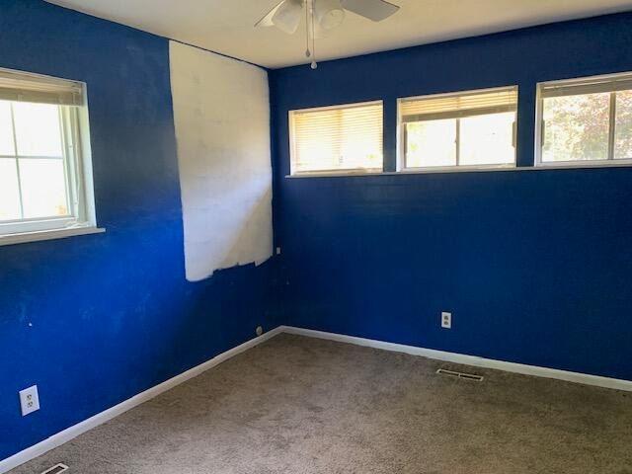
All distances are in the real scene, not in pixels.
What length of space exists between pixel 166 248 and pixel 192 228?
27cm

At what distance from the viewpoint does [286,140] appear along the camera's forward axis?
13.5 ft

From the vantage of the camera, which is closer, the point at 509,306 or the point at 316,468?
the point at 316,468

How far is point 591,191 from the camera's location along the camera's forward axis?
298 centimetres

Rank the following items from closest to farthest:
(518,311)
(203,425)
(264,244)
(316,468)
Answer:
(316,468) < (203,425) < (518,311) < (264,244)

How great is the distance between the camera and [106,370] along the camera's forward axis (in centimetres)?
279

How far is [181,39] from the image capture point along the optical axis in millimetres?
3121

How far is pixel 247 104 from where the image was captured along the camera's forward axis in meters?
3.83

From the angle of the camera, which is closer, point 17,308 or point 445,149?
point 17,308

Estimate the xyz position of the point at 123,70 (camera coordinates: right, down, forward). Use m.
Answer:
(-1.15, -1.00, 2.82)

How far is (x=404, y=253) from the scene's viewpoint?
3664mm

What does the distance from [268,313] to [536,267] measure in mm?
2212

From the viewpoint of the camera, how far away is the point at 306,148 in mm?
4098

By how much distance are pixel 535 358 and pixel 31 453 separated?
3.11 meters

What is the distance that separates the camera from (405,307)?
371 cm

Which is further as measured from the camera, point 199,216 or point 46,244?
point 199,216

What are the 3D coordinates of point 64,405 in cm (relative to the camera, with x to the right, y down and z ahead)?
(-138, 92, 257)

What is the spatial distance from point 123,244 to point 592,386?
3120mm

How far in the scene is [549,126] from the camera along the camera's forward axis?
3115 millimetres

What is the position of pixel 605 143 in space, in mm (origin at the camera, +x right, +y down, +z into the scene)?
(1836, -591, 2973)

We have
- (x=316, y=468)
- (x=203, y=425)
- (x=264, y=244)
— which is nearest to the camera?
(x=316, y=468)

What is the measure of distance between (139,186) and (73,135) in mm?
468

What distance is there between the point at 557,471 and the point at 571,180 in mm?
1755
